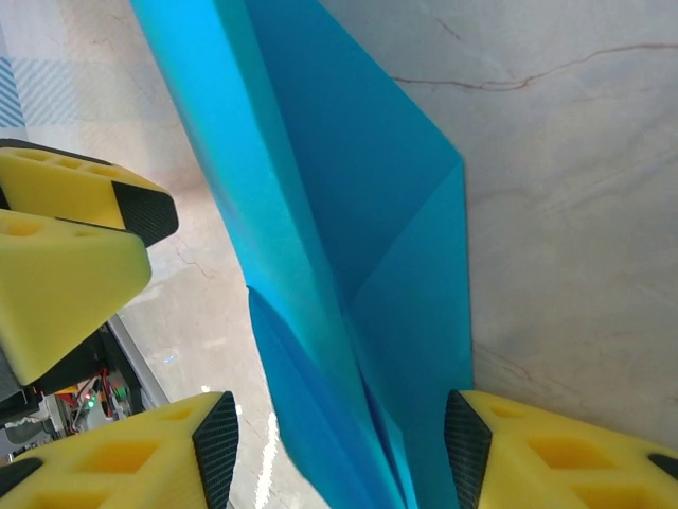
**To line the hand up with the paper located at 350,212, how far left or right, and how far up or down?**
right: 0.1 in; up: 1.5 in

